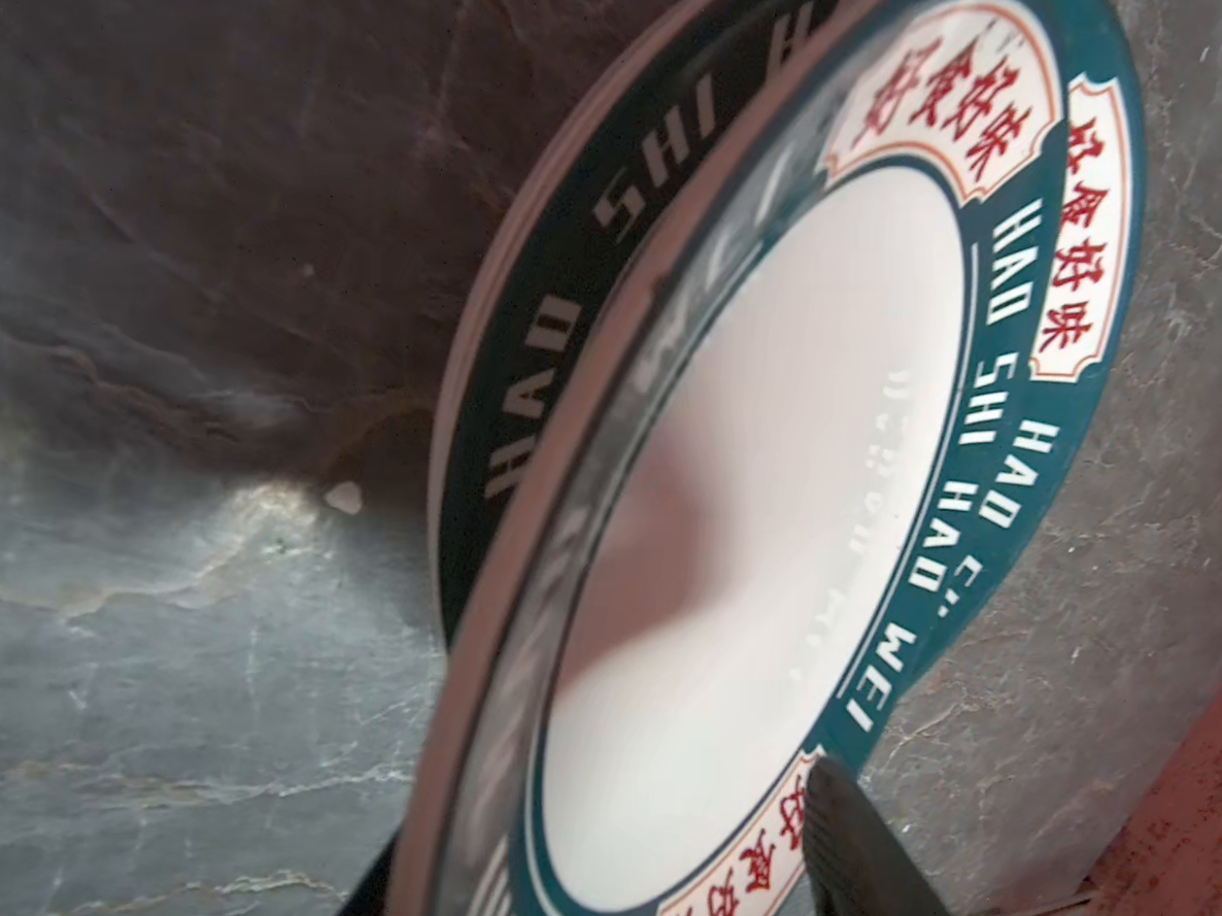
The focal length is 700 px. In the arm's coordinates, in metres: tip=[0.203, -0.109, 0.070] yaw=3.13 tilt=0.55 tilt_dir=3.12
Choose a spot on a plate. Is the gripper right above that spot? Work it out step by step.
Plate: pixel (796, 470)
Where the gripper would land: (485, 542)
Error right in the picture ≈ 0.055 m
Error up in the picture ≈ 0.015 m
Picture right, in the arm's axes = (cos(yaw), sin(yaw)) = (cos(3.13), sin(3.13)) = (-1.000, 0.012)
Picture up, in the arm's axes = (-sin(yaw), cos(yaw)) = (-0.012, -1.000)
Move = error right × picture right + error up × picture up = 0.055 × (-1.000, 0.012) + 0.015 × (-0.012, -1.000) = (-0.055, -0.014) m
New position = tip + move = (0.203, -0.109) + (-0.055, -0.014) = (0.148, -0.123) m
Distance to move = √((-0.055)² + (-0.014)²) = 0.057 m
Lined up (within 0.02 m)? 0.057 ≥ 0.02, so no
